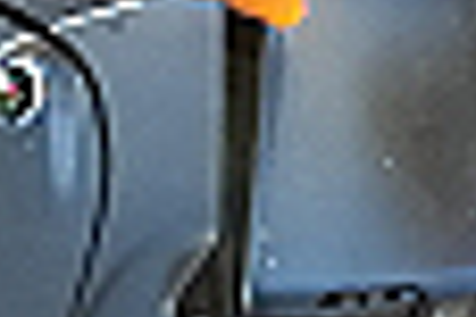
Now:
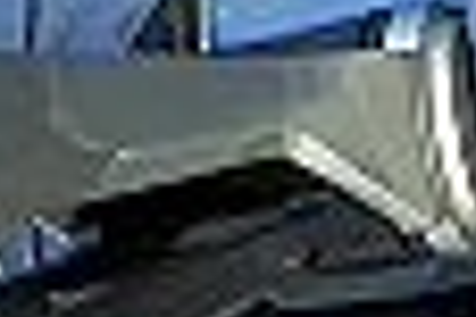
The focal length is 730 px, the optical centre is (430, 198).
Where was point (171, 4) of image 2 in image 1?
[222, 253]
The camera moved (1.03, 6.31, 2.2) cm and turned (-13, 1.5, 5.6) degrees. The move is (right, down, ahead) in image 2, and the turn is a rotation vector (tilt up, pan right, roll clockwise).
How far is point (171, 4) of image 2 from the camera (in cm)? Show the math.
Same point in image 1: (222, 253)
Lens distortion: small
With the camera's turn undone = (222, 253) rotated by (13, -1.5, -5.6) degrees = (198, 108)
Parallax in y = 108 − 4 = 104 px
Pixels from centre = 108 − 198 = -90 px
Depth = (focal length × move down − pixels from centre × move ahead) / parallax = (730 × 6.31 − (-90) × 2.2) / 104 = (4606.3 − (-198)) / 104 = 4804.3 / 104 = 46.2 cm
